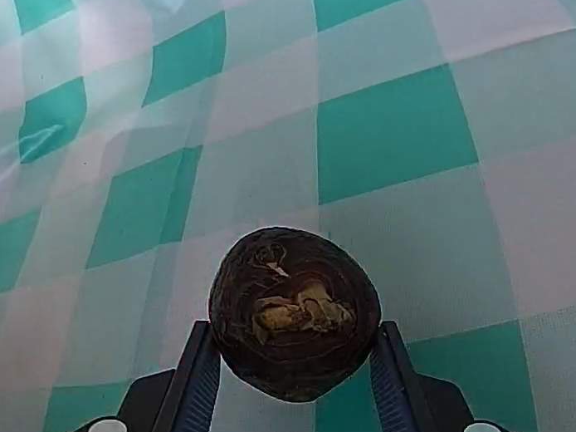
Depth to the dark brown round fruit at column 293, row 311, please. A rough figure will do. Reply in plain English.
The distance from the camera to the dark brown round fruit at column 293, row 311 is 11 centimeters.
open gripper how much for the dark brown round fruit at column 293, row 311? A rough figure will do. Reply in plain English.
Measured across, the dark brown round fruit at column 293, row 311 comes to 4 centimeters.
